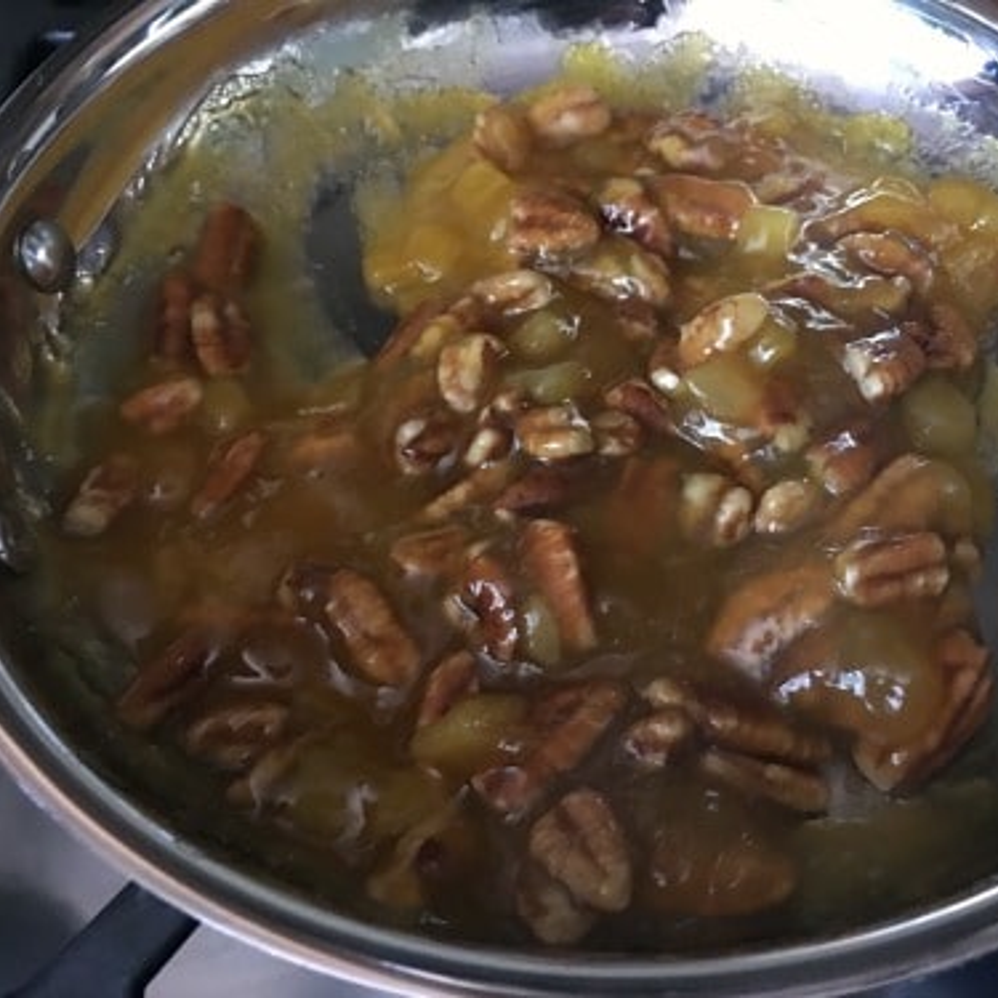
What's the distance from my viewpoint to the pecan half at (x=946, y=722)? Tell me briefly. Approximately 51.3 centimeters.
Measure the pecan half at (x=946, y=722) for me, longest side. Tell me briefly. Around 3.3 centimeters, longest side.
